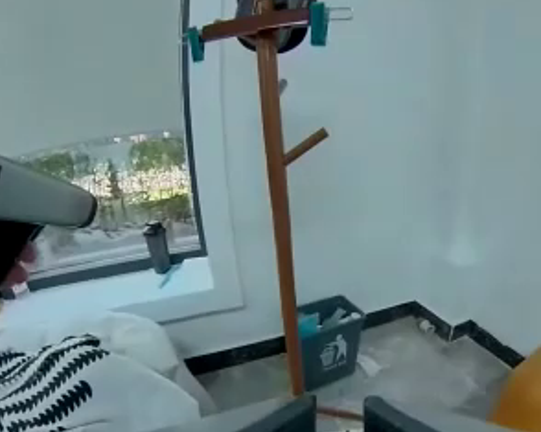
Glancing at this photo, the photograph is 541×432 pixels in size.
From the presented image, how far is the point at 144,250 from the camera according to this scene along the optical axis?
122.9 centimetres

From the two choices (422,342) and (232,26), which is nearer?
(232,26)

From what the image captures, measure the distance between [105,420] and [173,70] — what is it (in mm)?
1073

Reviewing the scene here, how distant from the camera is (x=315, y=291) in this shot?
109.2 centimetres

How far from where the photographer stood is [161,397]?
538 millimetres

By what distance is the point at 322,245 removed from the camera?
1057mm

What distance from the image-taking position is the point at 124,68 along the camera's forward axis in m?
0.958

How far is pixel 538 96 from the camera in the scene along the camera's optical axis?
0.658 metres

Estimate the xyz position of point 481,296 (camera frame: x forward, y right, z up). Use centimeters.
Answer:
(94.0, 89.8, -32.7)

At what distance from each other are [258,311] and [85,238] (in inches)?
33.55

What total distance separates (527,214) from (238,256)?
1.056m

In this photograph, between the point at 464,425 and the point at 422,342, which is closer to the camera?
the point at 464,425

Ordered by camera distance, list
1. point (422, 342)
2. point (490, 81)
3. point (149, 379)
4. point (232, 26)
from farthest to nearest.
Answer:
1. point (422, 342)
2. point (490, 81)
3. point (149, 379)
4. point (232, 26)

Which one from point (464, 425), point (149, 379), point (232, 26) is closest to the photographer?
point (464, 425)

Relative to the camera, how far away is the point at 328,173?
100.6 centimetres

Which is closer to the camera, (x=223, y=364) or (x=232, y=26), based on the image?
(x=232, y=26)

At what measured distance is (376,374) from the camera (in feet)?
2.997

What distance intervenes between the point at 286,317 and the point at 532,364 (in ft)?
1.552

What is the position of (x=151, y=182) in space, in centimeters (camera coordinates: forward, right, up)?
(121.1, -50.5, 14.7)

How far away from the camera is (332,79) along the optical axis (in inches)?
37.17

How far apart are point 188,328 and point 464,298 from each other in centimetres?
117.5

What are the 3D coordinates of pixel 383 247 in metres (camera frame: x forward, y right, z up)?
(1.115, 0.478, -0.125)

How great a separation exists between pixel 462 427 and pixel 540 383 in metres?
0.427
